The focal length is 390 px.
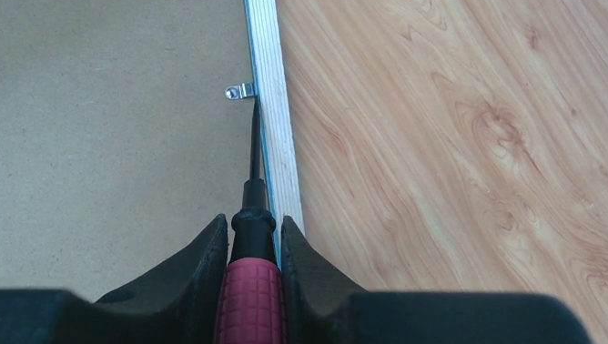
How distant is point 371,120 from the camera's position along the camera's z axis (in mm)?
242

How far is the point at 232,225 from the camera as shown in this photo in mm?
140

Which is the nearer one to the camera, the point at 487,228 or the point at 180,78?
the point at 180,78

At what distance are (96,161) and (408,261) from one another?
0.183 m

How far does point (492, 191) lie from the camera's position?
0.845ft

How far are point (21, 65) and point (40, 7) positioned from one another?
3.3 cm

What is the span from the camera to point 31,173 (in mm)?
181

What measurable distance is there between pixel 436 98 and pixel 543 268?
0.128 metres

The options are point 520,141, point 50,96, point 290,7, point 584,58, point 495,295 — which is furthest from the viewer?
point 584,58

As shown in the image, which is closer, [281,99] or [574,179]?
[281,99]

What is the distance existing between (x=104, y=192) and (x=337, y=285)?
0.497ft

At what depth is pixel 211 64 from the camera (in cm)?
21.2

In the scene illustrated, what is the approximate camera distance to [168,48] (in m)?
0.207

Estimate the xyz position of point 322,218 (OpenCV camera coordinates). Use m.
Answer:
(0.010, 0.027, 0.226)

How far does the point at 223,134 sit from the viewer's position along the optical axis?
20.9 cm

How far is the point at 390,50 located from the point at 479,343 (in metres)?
0.240

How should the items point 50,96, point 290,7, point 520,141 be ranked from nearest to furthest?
point 50,96, point 290,7, point 520,141

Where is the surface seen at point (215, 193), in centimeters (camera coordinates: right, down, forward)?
(-4.7, 1.1, 20.4)

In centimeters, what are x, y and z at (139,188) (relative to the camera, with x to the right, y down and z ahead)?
(-8.4, 0.9, 19.4)

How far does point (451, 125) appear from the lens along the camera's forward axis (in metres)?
0.256

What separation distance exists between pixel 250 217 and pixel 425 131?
0.499 ft

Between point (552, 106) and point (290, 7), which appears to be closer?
point (290, 7)

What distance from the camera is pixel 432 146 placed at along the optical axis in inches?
9.87
